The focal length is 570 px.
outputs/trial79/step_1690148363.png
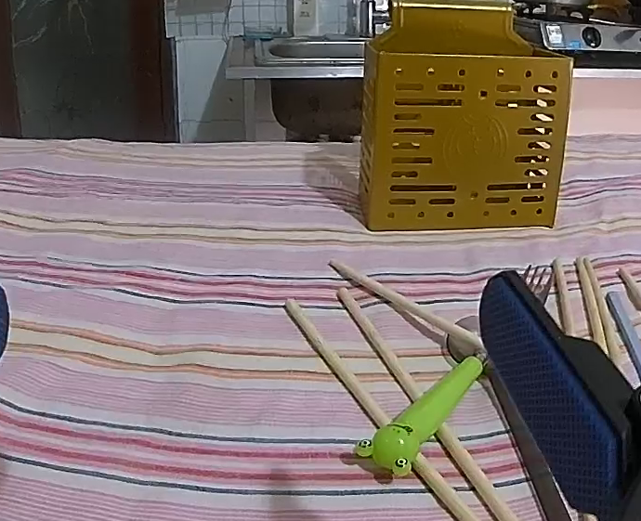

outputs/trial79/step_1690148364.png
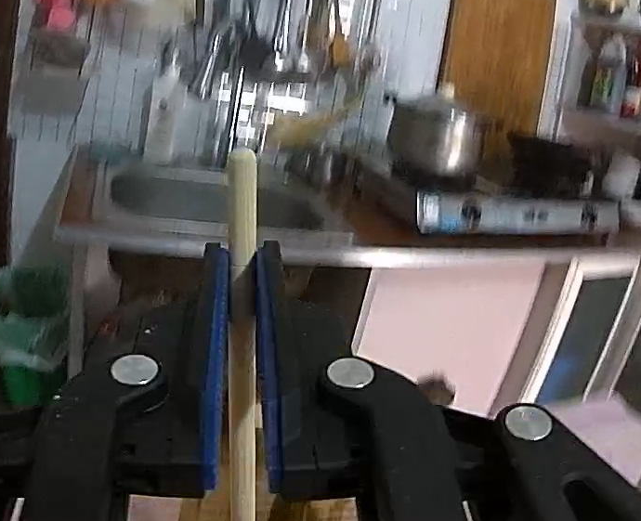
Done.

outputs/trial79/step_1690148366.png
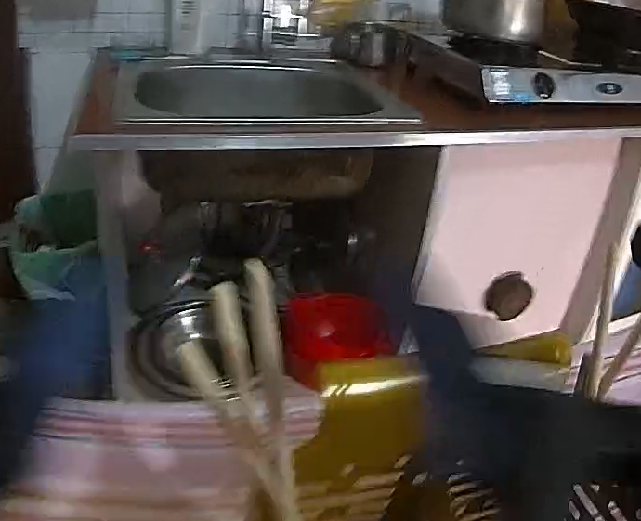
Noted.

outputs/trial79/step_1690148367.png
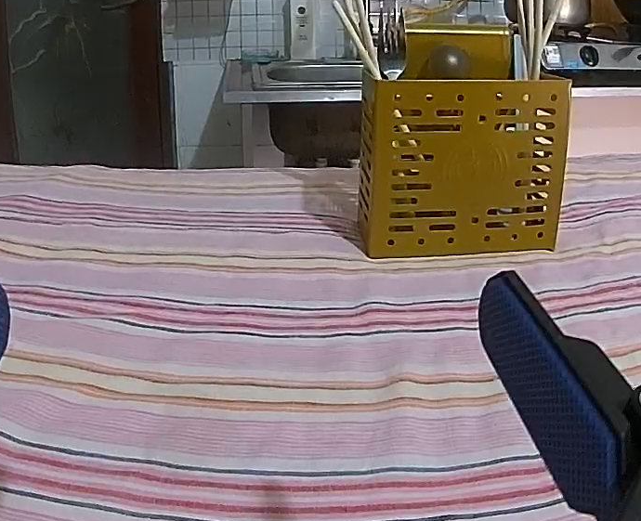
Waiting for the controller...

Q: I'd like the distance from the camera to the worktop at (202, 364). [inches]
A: Approx. 11.5 in.
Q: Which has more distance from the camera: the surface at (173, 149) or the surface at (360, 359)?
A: The surface at (173, 149).
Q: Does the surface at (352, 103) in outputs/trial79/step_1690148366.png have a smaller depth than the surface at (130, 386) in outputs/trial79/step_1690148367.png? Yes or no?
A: No.
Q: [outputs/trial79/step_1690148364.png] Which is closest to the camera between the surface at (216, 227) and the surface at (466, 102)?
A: The surface at (216, 227).
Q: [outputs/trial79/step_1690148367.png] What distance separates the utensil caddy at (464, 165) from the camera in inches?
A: Approx. 15.5 in.
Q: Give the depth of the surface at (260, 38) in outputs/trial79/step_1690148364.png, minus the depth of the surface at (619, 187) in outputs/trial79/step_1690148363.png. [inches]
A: 32.7 in.
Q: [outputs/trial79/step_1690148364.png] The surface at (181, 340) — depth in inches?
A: Approx. 3.6 in.
